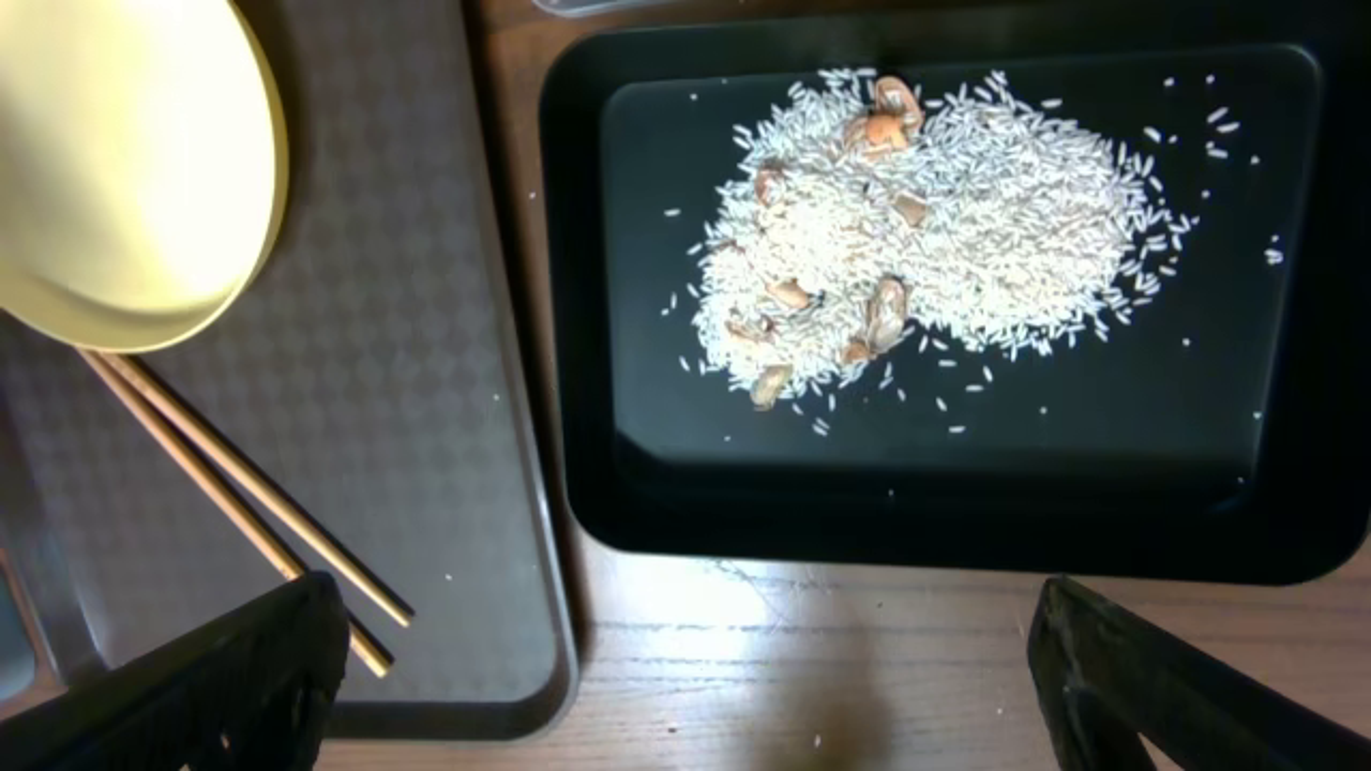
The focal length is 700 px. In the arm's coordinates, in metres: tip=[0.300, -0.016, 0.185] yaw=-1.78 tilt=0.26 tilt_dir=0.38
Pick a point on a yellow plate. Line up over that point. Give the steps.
Yellow plate: pixel (140, 99)
Going straight down, the gripper lands at: (753, 371)
Error right in the picture ≈ -0.265 m
Error up in the picture ≈ 0.110 m
Picture right, in the arm's axes = (cos(yaw), sin(yaw)) = (cos(-1.78), sin(-1.78)) = (-0.208, -0.978)
Picture up, in the arm's axes = (-sin(yaw), cos(yaw)) = (0.978, -0.208)
Move = error right × picture right + error up × picture up = -0.265 × (-0.208, -0.978) + 0.110 × (0.978, -0.208) = (0.163, 0.236) m
New position = tip + move = (0.300, -0.016) + (0.163, 0.236) = (0.463, 0.220) m
Distance to move = √(0.163² + 0.236²) = 0.287 m
Lined up before moving (within 0.02 m)? 0.287 ≥ 0.02, so no
